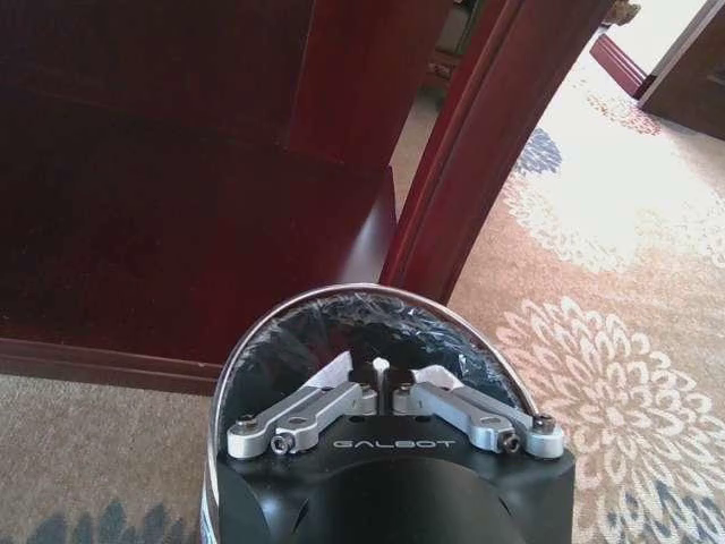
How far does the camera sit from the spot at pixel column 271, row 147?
Roughly 72.6 cm

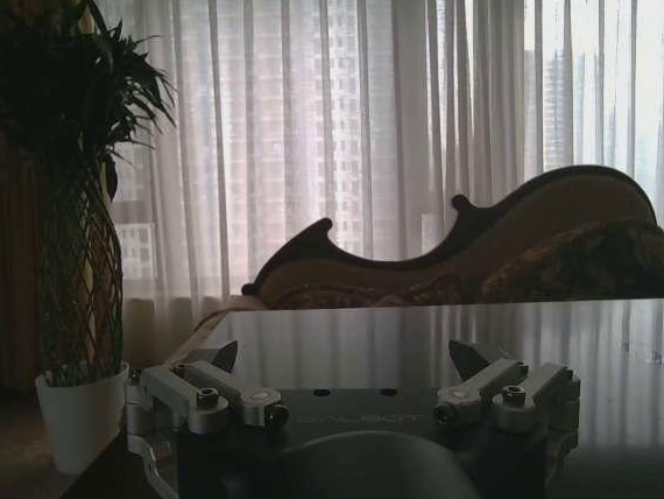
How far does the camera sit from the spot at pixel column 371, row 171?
Roughly 238.7 cm

